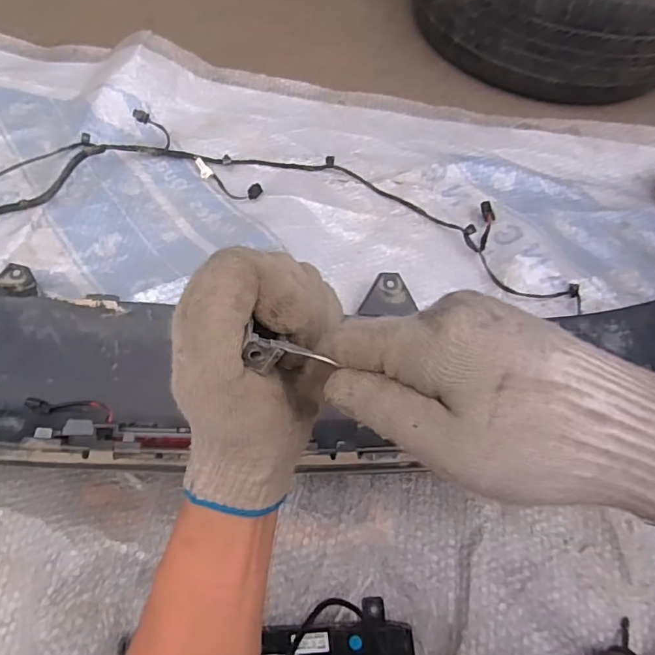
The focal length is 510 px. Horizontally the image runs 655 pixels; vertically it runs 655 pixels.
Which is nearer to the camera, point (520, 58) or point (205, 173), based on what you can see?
point (205, 173)

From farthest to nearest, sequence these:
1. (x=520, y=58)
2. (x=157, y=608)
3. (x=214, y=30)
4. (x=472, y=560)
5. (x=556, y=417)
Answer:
1. (x=214, y=30)
2. (x=520, y=58)
3. (x=472, y=560)
4. (x=157, y=608)
5. (x=556, y=417)

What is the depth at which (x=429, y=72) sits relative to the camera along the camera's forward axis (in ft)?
3.58

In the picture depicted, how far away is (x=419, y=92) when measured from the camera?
41.86 inches

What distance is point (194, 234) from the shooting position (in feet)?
2.63

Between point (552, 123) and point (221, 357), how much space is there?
101.0cm

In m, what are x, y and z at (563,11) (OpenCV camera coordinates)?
(0.405, -0.553, 0.922)

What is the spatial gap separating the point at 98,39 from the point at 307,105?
0.49 metres

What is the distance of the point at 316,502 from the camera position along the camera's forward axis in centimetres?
62.2

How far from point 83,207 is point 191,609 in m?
0.72

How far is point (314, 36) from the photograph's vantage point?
1.12m

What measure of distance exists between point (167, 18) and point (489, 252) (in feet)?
2.85

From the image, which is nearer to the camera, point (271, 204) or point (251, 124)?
point (271, 204)

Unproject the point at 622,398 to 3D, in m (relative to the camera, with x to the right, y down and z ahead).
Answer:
(0.100, 0.024, 0.188)

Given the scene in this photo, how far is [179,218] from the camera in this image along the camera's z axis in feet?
2.68

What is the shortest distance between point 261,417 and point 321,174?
2.424 ft

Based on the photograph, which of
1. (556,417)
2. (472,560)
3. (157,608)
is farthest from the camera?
(472,560)

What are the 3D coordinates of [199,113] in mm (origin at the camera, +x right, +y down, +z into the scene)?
(-246, -406, 932)

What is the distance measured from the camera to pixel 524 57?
3.223ft

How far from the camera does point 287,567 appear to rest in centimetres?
59.4

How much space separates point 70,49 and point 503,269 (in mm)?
926

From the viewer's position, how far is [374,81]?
41.37 inches

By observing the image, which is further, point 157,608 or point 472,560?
point 472,560
